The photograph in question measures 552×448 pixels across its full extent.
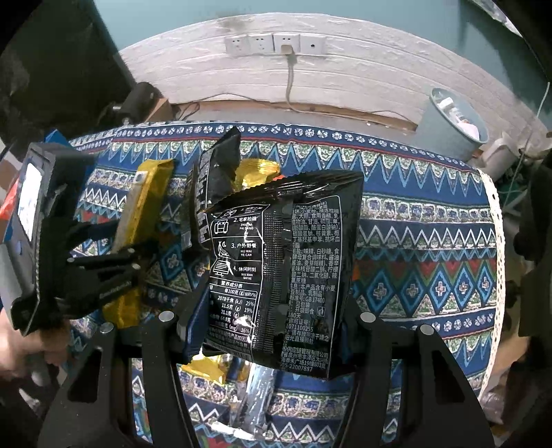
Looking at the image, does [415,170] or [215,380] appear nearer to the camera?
[215,380]

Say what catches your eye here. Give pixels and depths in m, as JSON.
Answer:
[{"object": "black packet", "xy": [279, 272], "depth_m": 0.085}]

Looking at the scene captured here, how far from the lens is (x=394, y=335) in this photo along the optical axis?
0.211 feet

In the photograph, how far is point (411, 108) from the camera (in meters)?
0.586

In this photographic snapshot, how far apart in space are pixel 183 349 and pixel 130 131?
1.084 feet

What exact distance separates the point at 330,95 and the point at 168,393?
2.827ft

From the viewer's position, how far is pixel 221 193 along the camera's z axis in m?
0.161

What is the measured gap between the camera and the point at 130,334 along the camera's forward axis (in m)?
0.064

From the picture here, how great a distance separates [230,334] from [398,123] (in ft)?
3.029

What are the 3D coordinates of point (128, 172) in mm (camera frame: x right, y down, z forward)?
(-195, -71, 248)

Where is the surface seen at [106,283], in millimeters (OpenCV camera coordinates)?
(-118, 44, 120)

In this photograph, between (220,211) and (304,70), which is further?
(304,70)

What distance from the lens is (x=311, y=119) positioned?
29.00 inches

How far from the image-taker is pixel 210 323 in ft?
0.303

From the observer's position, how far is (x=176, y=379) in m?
0.048

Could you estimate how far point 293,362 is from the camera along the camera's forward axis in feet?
0.242

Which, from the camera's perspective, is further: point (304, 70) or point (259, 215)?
point (304, 70)

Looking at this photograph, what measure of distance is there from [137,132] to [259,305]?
315mm
